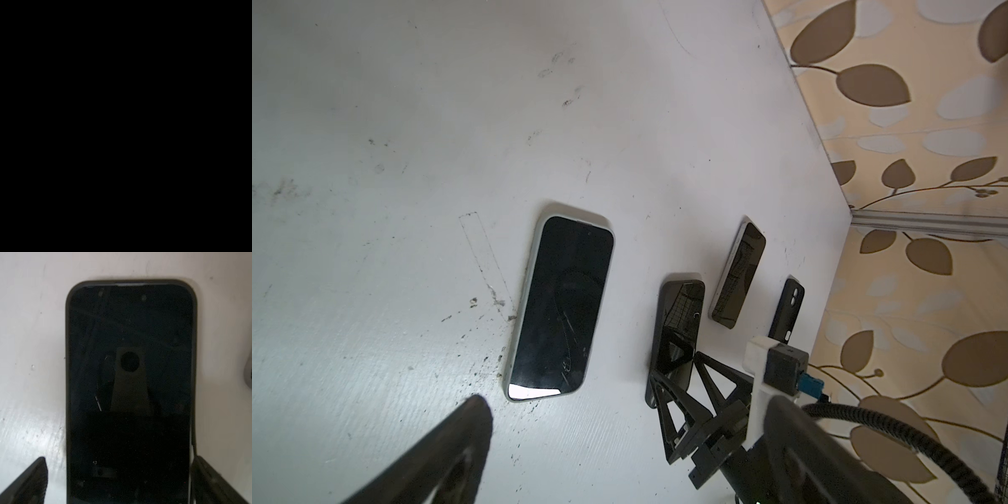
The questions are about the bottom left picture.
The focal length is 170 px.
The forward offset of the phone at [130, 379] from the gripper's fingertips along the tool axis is 25 millimeters.
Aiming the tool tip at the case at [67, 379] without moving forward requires 29 millimeters to the left and 37 millimeters up.
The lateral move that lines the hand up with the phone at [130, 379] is 8 millimeters to the right.
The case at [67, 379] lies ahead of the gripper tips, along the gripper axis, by 27 millimeters.
